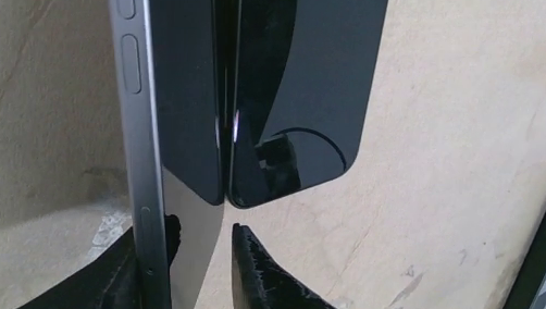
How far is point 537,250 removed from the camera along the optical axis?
457 millimetres

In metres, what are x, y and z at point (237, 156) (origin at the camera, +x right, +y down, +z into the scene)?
(-0.013, 0.001, 0.170)

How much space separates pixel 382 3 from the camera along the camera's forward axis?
0.186 meters

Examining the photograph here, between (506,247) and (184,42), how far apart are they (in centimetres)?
38.4

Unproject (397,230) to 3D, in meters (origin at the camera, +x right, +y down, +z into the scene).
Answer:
(0.073, 0.045, 0.290)

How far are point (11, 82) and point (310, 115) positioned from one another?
109mm

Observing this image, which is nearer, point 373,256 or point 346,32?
point 346,32

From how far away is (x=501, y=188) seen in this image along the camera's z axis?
0.362 meters

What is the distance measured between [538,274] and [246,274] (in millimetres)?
445

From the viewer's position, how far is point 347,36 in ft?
0.594

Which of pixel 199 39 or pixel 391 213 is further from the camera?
pixel 391 213

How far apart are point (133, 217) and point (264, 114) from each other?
0.254 ft

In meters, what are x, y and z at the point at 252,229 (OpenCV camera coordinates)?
(-0.009, 0.033, 0.206)

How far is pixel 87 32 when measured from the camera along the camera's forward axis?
0.413 feet

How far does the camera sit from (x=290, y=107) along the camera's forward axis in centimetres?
17.7

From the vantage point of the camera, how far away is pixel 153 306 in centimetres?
11.3

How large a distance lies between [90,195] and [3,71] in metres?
0.049

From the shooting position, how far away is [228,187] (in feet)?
0.579

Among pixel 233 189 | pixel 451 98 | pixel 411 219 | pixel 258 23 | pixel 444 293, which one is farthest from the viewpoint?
pixel 444 293

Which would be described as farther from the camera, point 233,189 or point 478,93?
point 478,93

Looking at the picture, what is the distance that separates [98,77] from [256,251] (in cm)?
6.9

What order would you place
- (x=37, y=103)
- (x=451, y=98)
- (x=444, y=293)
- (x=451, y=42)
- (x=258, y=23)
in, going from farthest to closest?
(x=444, y=293)
(x=451, y=98)
(x=451, y=42)
(x=258, y=23)
(x=37, y=103)

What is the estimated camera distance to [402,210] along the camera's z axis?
0.931 ft
